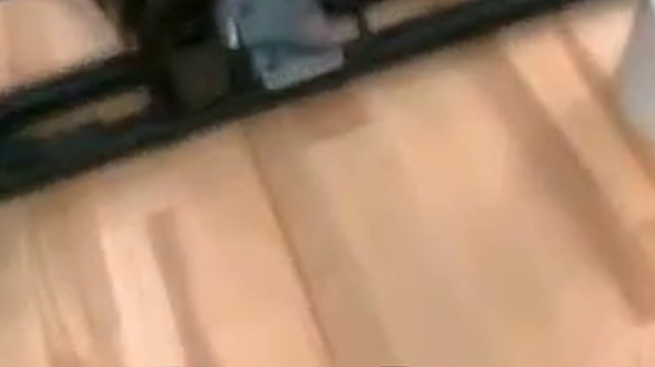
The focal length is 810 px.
- Is point (78, 80) nearer than 0.2 m to the camera or not? Write 1 for yes and 0 for no.
- 0
- Give the depth of point (222, 30) relative to the camera. Use m.
- About 0.453 m.
- I'm wondering how far point (279, 90) is from point (222, 30). Use m.
- About 0.058 m.
- Straight-line distance, point (529, 65) to point (360, 16) (m)?
- About 0.106 m.
- Please estimate how far point (375, 184) lies from point (78, 80). Use m.
- About 0.201 m.
